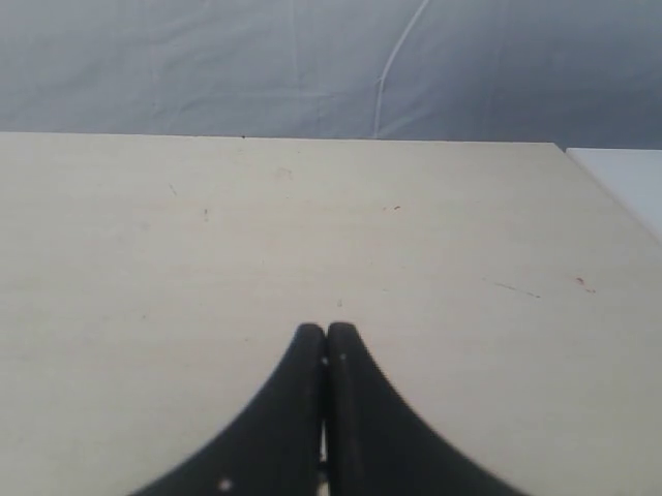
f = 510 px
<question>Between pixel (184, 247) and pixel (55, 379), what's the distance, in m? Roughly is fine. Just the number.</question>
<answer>0.16</answer>
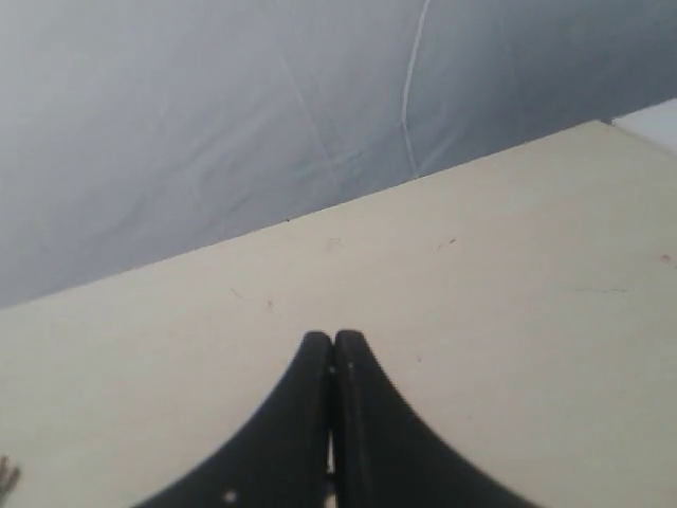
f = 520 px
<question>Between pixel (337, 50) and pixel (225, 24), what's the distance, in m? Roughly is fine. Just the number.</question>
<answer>0.16</answer>
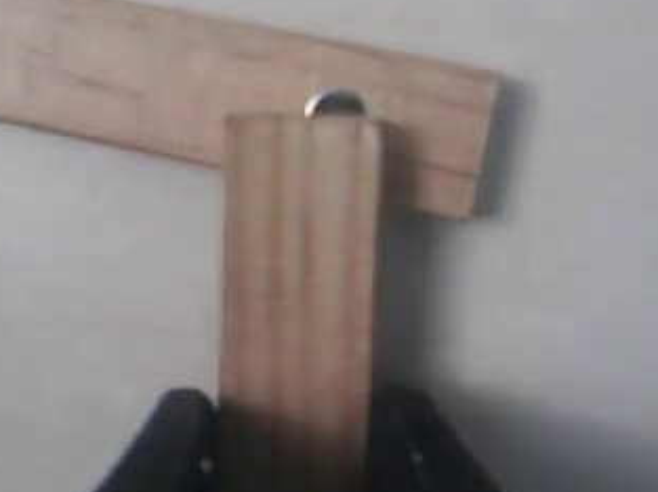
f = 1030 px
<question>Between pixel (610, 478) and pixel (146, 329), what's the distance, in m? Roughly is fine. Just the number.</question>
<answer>0.06</answer>
